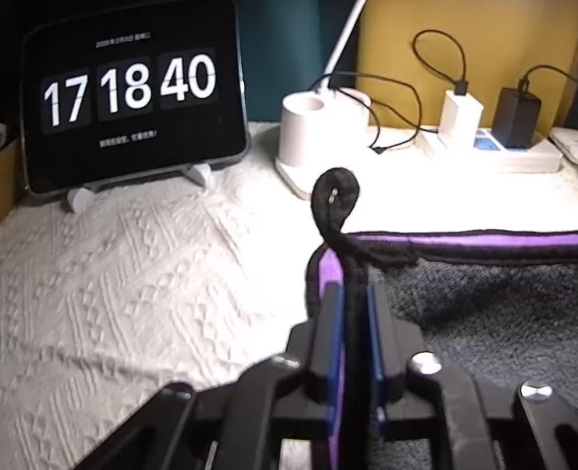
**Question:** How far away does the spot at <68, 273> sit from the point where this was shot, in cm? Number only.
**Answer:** 26.0

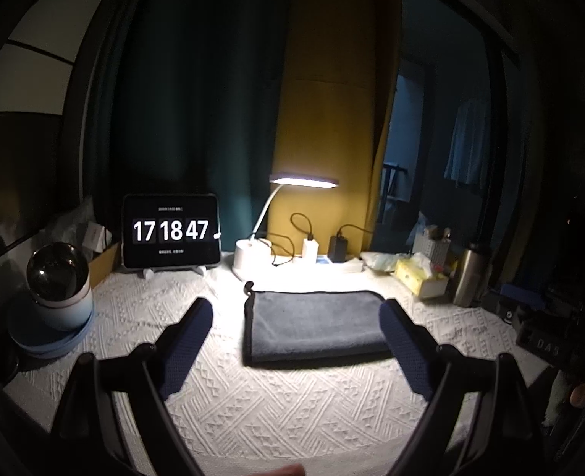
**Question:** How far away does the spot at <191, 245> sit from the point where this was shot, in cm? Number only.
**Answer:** 54.3

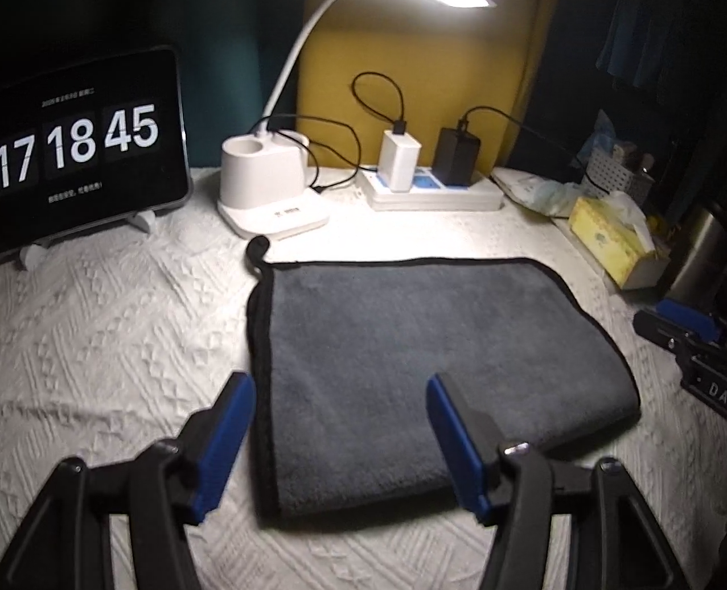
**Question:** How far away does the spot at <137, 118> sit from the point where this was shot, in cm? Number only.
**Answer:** 27.0

